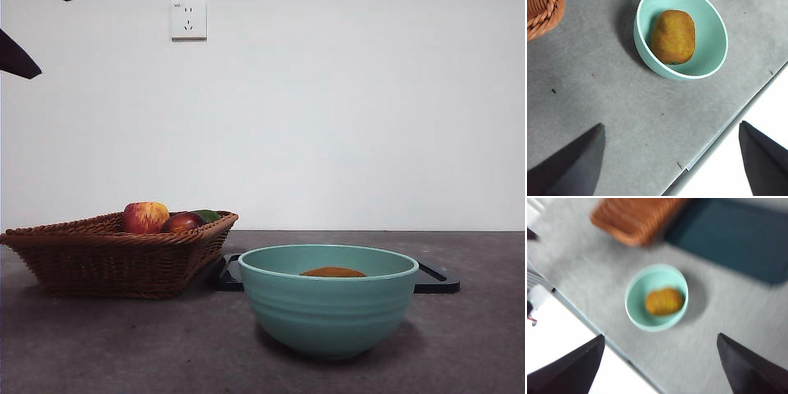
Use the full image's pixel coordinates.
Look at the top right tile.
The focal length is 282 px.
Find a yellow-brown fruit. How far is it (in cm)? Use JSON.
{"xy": [672, 35], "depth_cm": 32.9}
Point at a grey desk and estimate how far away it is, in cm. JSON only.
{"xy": [593, 93], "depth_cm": 30.5}
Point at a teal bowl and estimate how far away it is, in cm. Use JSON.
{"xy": [709, 64], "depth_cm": 34.7}
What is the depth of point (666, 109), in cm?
33.9
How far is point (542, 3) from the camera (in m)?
0.26
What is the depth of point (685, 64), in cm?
36.3
